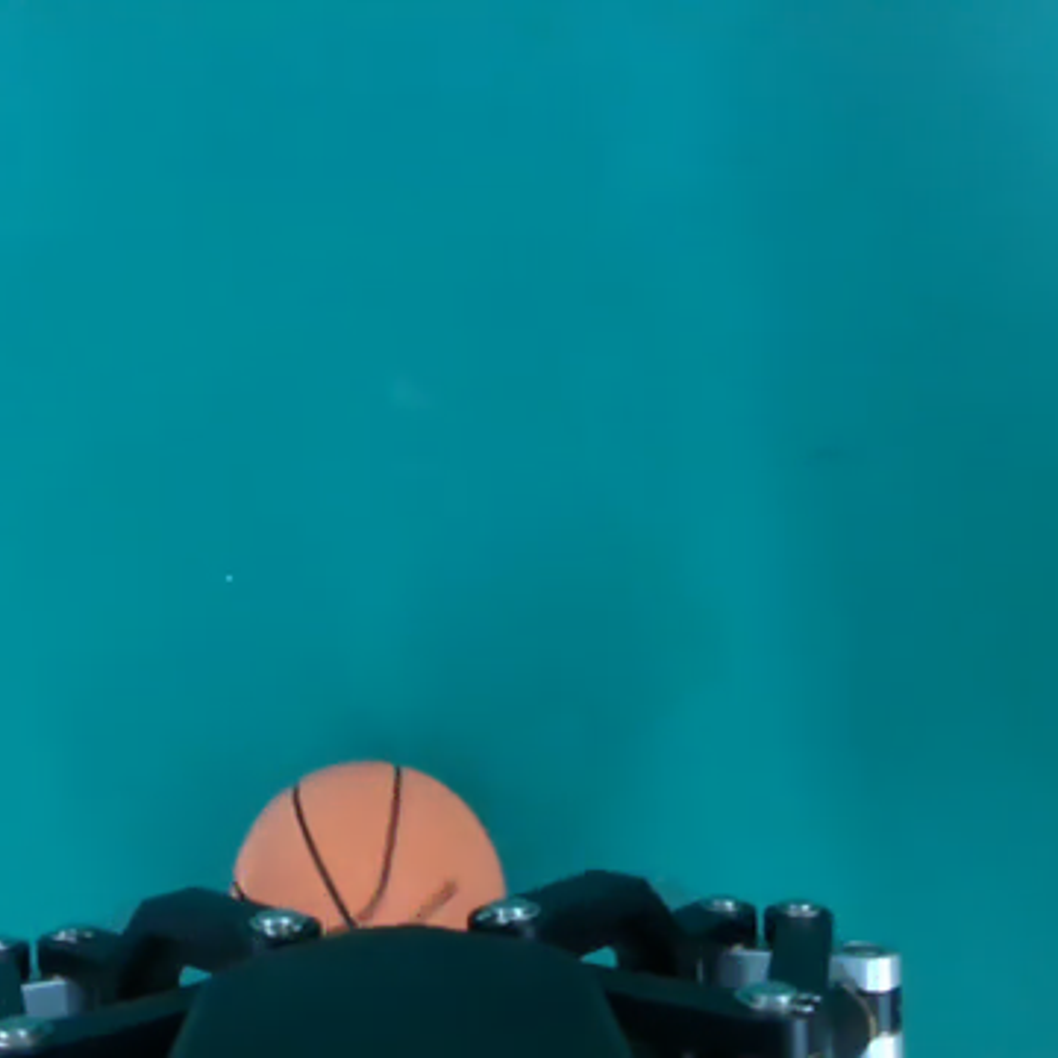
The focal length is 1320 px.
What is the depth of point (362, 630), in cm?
31.7
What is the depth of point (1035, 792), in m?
0.321
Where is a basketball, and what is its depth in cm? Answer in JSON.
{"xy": [368, 853], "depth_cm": 26.9}
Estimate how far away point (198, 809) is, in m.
0.320
